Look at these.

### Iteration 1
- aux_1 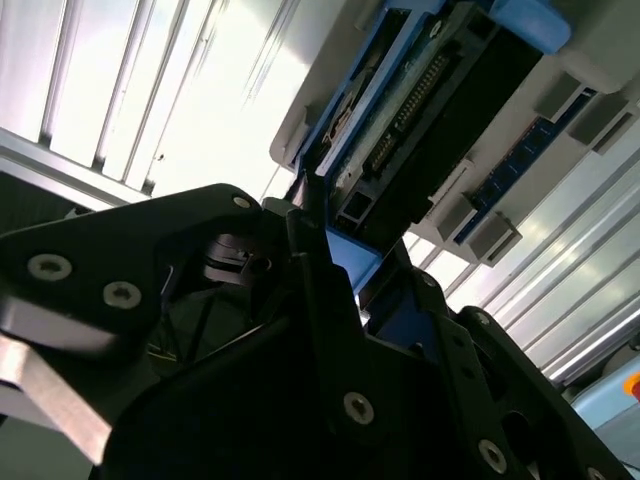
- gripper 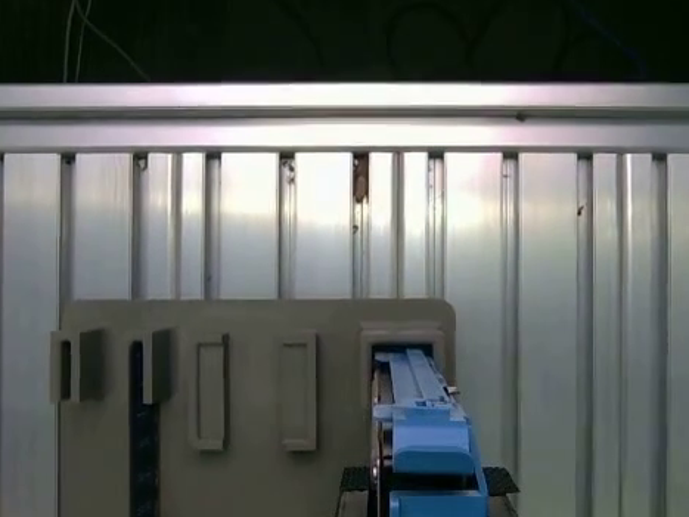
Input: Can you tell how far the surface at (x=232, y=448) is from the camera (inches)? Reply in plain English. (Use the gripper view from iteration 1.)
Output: The picture puts the surface at (x=232, y=448) at a depth of 12.1 inches.

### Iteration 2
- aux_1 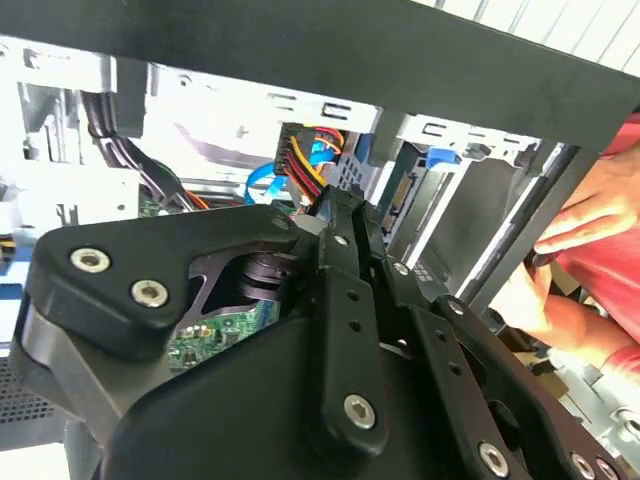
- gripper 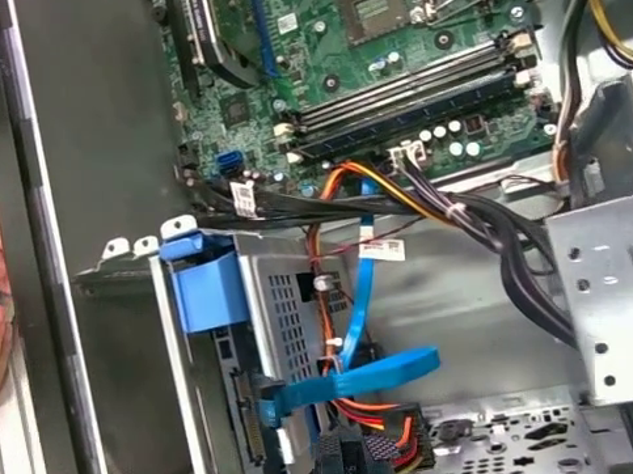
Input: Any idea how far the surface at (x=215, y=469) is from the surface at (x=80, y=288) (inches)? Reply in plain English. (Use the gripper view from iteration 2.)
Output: The surface at (x=80, y=288) lies at a distance from the surface at (x=215, y=469) of about 4.0 inches.
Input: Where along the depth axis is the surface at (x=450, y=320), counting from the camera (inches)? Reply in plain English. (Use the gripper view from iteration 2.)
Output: Seen from the camera, the surface at (x=450, y=320) lies at a depth of 13.0 inches.
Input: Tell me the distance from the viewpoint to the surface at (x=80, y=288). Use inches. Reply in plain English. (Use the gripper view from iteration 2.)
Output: The surface at (x=80, y=288) is at a depth of 9.4 inches.
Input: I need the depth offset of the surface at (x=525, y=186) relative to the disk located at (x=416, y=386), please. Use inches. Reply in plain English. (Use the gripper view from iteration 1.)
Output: The surface at (x=525, y=186) is more remote from the camera than the disk located at (x=416, y=386) by 4.8 inches.
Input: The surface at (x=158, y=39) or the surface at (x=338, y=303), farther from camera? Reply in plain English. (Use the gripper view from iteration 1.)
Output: Of the two, the surface at (x=158, y=39) and the surface at (x=338, y=303), the farther is the surface at (x=158, y=39).
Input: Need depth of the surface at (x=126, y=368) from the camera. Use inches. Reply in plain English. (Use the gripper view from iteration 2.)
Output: From the lens, the surface at (x=126, y=368) is about 10.7 inches away.
